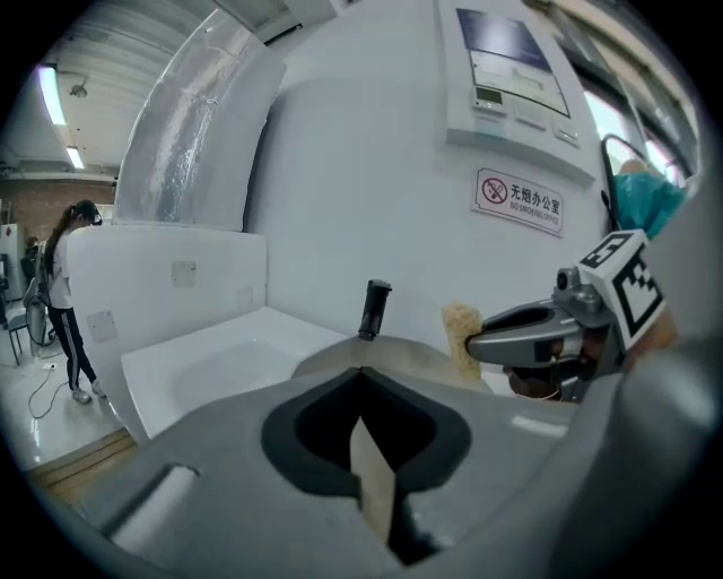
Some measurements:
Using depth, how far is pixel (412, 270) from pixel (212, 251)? approximately 491 mm
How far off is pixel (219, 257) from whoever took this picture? approximately 360 mm
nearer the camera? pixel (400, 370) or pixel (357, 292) pixel (400, 370)
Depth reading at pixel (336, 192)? approximately 421 mm
